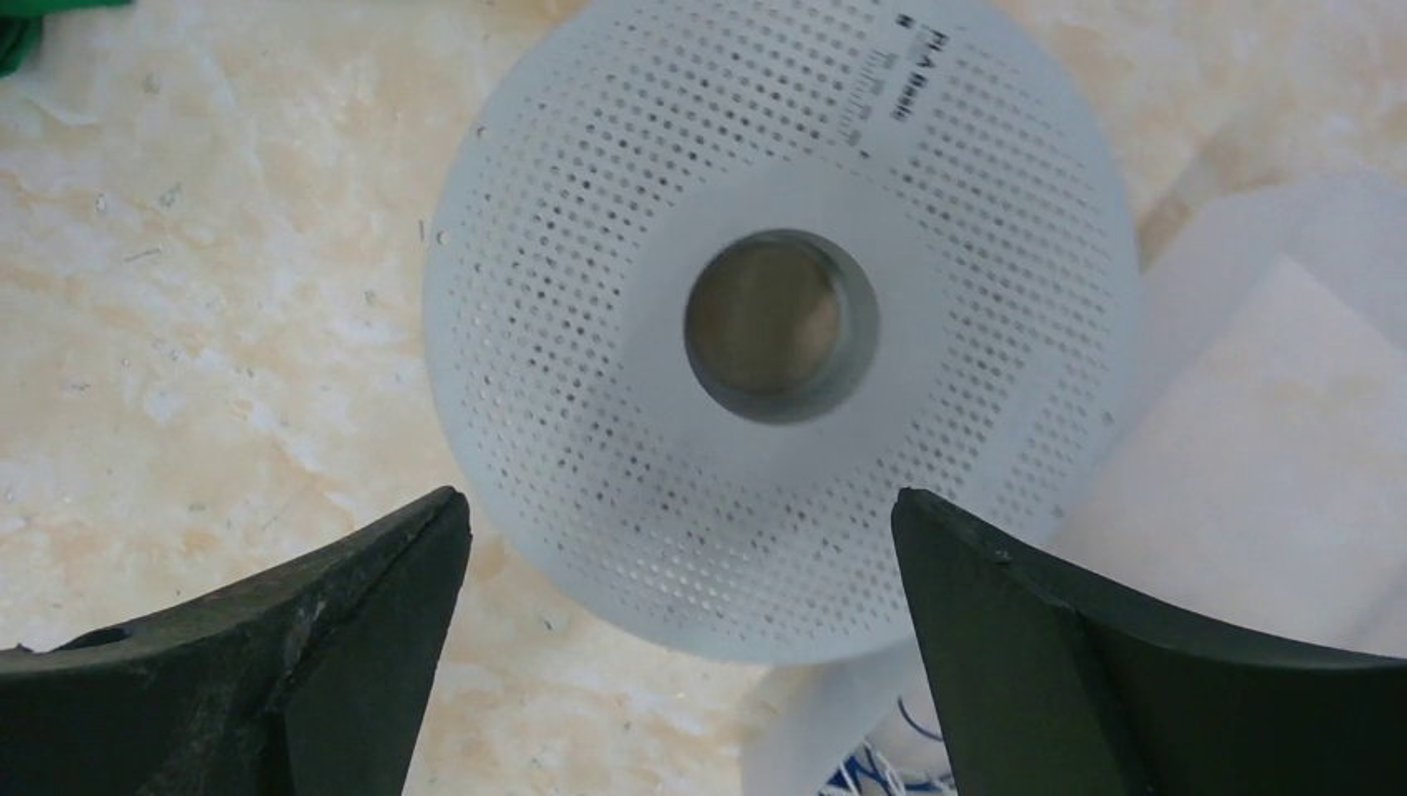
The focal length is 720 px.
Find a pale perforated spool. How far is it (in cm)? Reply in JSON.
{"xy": [676, 133], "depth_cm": 19.0}
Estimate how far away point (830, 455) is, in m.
0.20
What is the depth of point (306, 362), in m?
0.27
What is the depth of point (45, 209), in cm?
25.7
